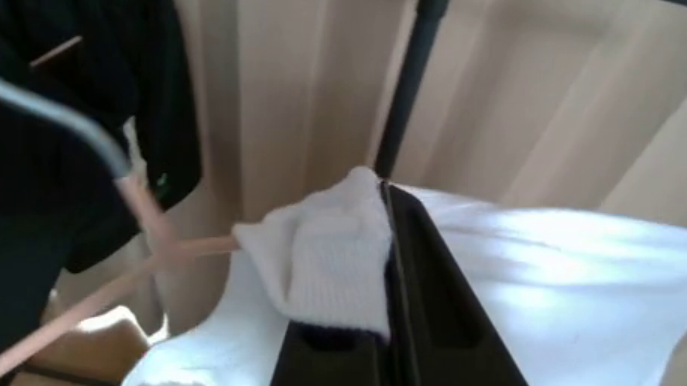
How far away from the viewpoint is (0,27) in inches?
16.32

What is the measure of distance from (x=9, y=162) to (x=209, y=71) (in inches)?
10.70

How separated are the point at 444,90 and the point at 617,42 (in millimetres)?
222

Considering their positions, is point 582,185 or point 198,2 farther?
point 582,185

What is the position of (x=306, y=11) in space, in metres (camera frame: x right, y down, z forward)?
(-0.045, -0.221, 0.606)

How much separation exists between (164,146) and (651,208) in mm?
751

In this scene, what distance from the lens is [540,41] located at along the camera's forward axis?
642 mm

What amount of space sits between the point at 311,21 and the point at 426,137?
266 mm

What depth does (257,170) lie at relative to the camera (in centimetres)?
80.8

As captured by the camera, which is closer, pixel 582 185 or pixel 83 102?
pixel 83 102

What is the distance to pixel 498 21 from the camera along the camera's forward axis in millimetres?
630

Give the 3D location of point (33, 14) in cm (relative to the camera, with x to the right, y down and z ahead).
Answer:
(-27.5, -15.8, 43.3)

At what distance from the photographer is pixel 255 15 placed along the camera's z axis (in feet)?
2.01

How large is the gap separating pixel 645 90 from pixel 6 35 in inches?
29.03

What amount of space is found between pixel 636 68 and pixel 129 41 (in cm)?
61.7

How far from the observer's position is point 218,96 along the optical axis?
69.0cm

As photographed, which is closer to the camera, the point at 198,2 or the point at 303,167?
the point at 198,2

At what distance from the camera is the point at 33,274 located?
540 millimetres

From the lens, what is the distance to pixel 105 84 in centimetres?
49.5

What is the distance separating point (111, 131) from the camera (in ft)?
1.59

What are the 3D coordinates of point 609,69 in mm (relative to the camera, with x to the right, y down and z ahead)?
(350, -161, 651)
